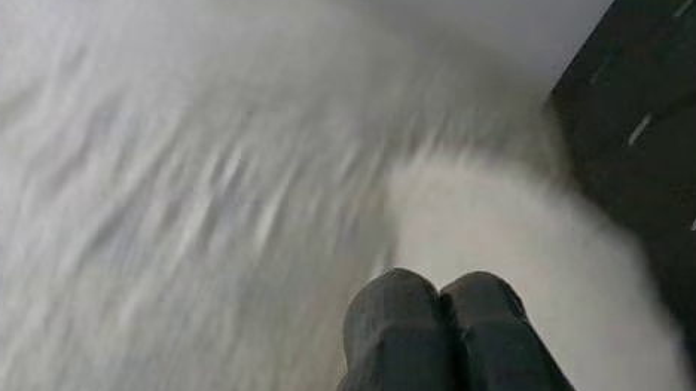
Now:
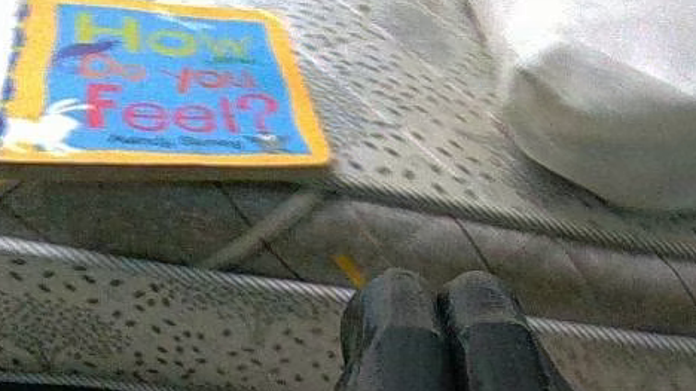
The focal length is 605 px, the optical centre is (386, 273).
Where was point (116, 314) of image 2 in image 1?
out of view
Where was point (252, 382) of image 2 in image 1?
out of view
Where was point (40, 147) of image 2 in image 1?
out of view
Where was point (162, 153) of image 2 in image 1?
out of view
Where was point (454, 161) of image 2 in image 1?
out of view
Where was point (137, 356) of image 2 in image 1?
out of view
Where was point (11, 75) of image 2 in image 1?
out of view
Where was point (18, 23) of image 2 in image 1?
out of view
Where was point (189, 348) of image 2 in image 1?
out of view
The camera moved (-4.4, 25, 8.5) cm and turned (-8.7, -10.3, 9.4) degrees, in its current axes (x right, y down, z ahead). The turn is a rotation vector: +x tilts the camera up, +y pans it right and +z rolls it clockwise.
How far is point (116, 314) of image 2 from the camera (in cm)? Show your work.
In image 1: out of view, so can't triangulate
Depth ≈ 31.7 cm
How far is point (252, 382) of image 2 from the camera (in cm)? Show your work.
In image 1: out of view, so can't triangulate
Depth ≈ 36.0 cm
